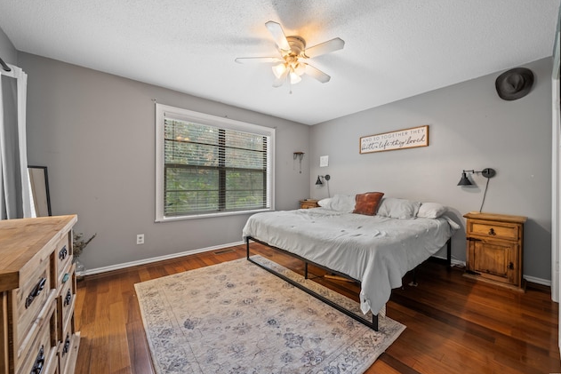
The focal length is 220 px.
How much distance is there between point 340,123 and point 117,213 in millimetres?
3993

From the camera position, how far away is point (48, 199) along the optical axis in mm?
2319

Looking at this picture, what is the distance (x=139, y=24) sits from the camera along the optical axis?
186cm

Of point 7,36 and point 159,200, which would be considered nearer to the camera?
point 7,36

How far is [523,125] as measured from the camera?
2.51 metres

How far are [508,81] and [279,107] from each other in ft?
9.75

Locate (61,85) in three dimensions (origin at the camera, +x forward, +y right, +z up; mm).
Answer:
(2431, -2437, 1129)

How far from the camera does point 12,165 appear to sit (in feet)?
5.96

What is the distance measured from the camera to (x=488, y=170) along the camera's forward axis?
2.70 metres

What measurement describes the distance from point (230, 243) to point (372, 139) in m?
3.05

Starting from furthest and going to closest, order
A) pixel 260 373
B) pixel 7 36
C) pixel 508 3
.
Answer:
pixel 7 36 → pixel 508 3 → pixel 260 373

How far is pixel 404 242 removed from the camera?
191cm

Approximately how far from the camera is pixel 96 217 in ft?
8.63

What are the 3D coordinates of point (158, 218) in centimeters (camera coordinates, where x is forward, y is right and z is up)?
(306, -171, -44)

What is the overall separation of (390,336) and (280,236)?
1.30 meters

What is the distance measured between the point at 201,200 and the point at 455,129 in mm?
3804

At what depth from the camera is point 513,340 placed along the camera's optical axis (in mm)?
1556

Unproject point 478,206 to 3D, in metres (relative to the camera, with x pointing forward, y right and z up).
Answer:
(2.80, 2.51, -0.25)

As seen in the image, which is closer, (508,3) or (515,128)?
(508,3)

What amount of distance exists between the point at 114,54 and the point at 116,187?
4.93ft

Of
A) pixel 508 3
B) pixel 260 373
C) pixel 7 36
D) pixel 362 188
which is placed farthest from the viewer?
pixel 362 188

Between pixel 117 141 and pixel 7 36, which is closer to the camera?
pixel 7 36

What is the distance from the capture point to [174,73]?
2.67 metres
